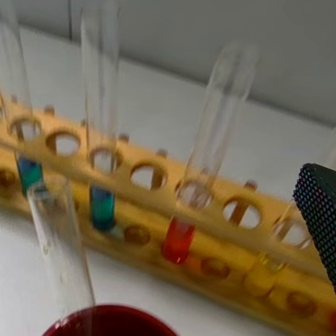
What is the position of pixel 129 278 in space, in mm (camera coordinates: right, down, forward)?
(-28, 80, 334)

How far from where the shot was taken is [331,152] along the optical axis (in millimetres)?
216

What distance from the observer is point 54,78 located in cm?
46.6

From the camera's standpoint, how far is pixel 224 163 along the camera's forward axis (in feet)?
1.374

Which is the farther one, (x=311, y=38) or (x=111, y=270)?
(x=311, y=38)

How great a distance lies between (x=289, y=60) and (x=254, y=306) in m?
0.227

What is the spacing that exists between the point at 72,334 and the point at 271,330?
0.160 m

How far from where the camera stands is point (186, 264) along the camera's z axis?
0.332 metres

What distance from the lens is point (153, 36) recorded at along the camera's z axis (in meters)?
0.473

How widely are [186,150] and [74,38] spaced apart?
0.194 metres

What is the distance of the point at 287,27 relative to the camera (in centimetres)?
42.2

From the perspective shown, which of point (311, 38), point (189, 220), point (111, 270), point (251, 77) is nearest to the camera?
point (251, 77)

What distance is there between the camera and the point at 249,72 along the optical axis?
0.679 ft

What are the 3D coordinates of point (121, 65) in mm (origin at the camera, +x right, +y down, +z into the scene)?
(-50, -106, 491)

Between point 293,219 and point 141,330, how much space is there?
0.109m

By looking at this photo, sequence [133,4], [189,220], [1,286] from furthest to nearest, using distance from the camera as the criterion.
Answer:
1. [133,4]
2. [1,286]
3. [189,220]

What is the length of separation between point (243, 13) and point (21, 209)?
0.825 ft

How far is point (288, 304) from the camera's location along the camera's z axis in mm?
326

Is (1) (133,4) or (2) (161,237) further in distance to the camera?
(1) (133,4)

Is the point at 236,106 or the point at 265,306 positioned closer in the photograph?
the point at 236,106

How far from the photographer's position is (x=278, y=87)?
0.464 metres

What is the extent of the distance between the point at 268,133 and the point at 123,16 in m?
0.179

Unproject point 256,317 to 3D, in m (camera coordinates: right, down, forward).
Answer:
(0.059, 0.103, 0.329)
